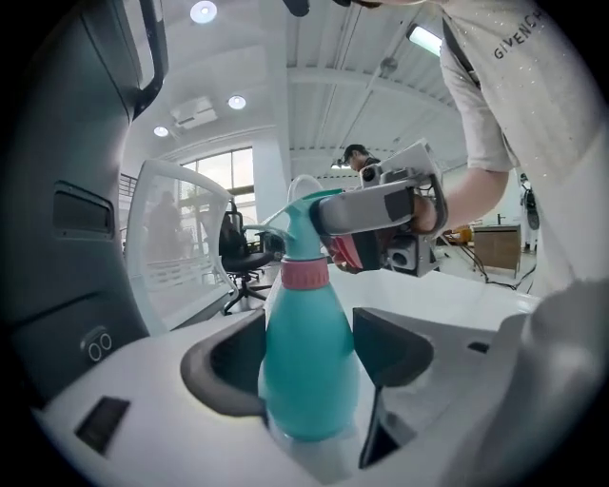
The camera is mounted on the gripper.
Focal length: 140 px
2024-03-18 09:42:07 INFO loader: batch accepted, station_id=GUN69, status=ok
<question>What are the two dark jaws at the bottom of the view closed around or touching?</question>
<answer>A teal spray bottle</answer>
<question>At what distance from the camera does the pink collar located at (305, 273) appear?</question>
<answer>9.9 cm.</answer>
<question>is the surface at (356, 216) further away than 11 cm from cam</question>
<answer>No.</answer>
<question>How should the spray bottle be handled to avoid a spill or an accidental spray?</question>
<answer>Keep it upright, grip it gently around the body, and avoid squeezing the trigger.</answer>
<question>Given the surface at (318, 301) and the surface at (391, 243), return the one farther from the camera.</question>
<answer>The surface at (391, 243).</answer>
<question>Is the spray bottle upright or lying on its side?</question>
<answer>Upright</answer>
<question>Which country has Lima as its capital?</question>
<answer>Peru</answer>
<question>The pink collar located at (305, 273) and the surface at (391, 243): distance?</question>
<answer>11.2 cm.</answer>
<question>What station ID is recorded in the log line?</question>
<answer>GUN69</answer>
